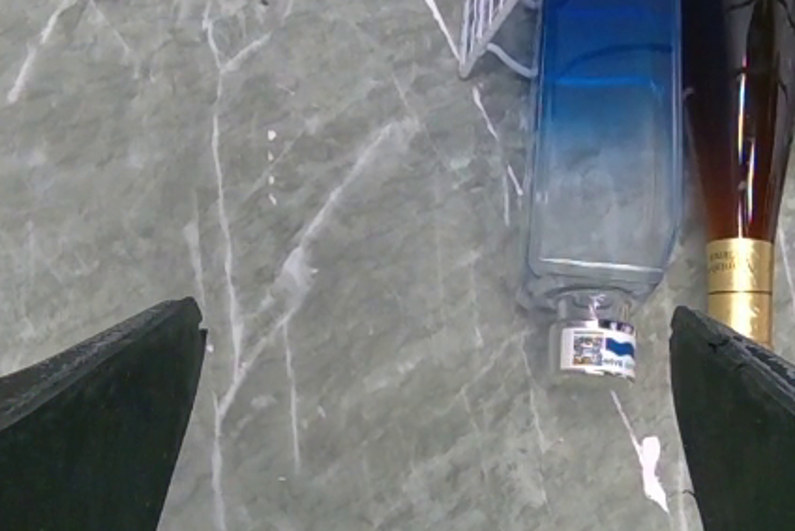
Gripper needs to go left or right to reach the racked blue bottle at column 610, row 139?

right

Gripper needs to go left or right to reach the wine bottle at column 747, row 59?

right

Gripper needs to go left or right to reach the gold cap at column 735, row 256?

right

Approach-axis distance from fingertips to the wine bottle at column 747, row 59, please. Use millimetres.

225 millimetres

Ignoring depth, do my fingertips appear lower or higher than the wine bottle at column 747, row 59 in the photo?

lower

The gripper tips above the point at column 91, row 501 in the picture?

yes

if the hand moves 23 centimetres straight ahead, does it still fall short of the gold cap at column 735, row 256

no

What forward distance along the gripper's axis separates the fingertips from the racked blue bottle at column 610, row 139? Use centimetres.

15.1 centimetres

